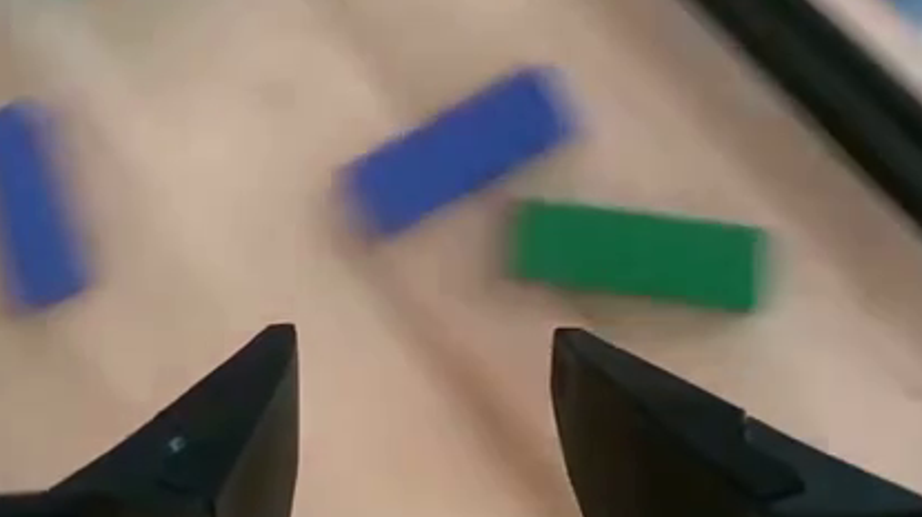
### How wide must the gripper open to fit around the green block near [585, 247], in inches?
approx. 0.9 inches

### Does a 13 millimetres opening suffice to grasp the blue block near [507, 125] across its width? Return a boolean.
false

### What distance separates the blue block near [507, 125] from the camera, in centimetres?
approx. 22.9 centimetres

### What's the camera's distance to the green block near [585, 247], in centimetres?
approx. 21.5 centimetres

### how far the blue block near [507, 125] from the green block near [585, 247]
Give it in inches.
approx. 1.8 inches

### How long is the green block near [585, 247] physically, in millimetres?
approx. 71 millimetres

